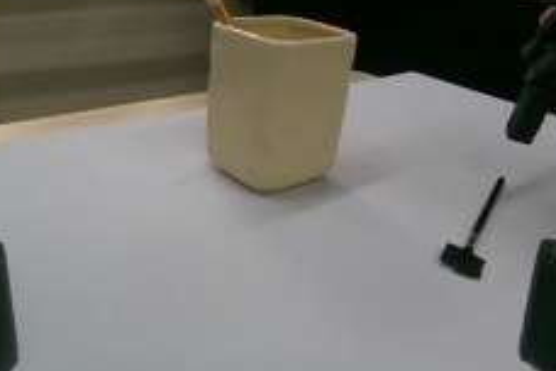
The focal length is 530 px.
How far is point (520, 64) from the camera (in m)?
1.05
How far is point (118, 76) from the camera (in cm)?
170.3
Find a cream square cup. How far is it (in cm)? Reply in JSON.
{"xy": [281, 57], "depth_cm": 33.4}
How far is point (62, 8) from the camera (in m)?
1.51
